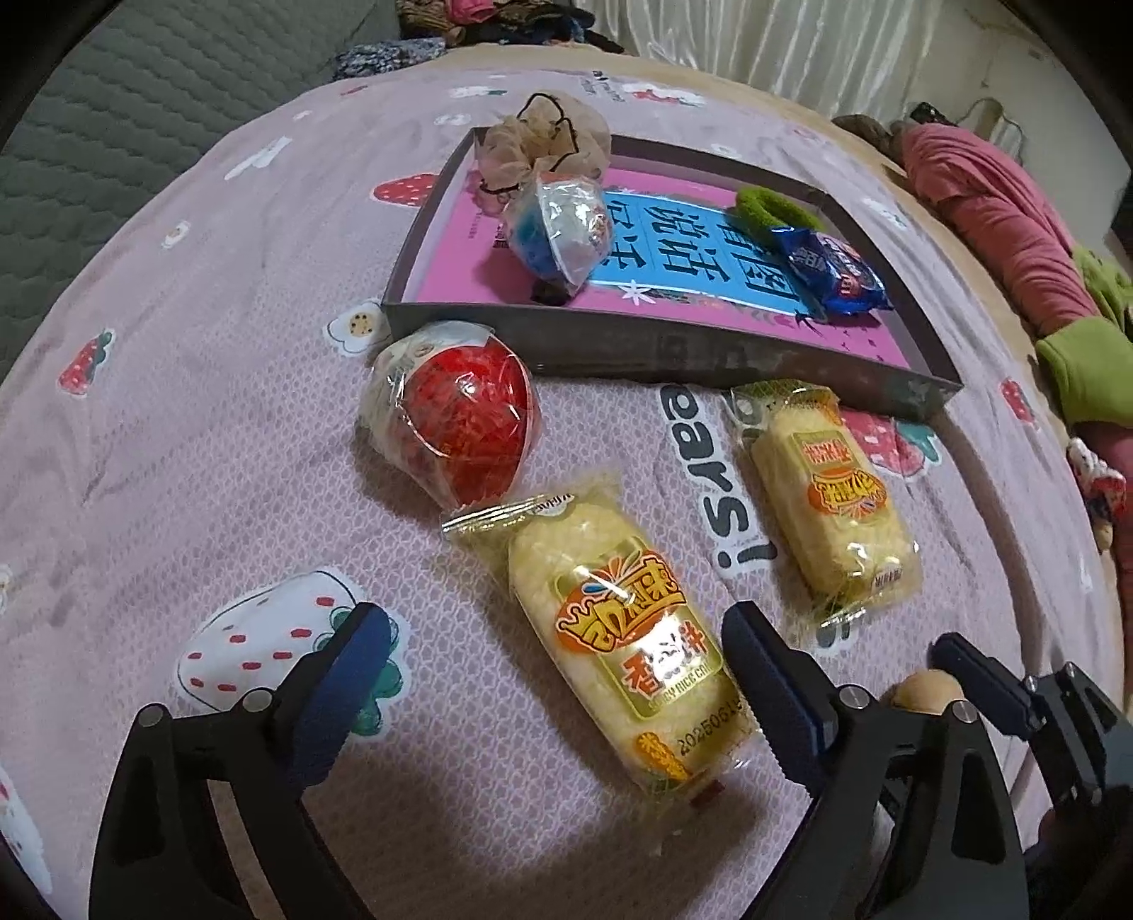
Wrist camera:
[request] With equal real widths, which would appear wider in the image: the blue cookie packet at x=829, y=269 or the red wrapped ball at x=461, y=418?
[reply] the red wrapped ball
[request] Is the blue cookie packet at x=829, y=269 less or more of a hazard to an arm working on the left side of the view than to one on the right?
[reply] less
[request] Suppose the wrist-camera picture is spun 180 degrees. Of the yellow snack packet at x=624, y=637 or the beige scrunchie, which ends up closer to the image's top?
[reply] the yellow snack packet
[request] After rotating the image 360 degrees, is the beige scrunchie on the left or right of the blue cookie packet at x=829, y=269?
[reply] left
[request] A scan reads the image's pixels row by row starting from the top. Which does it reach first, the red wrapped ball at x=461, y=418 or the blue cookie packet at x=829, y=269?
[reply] the blue cookie packet
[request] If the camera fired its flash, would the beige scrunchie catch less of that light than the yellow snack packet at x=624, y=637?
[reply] yes
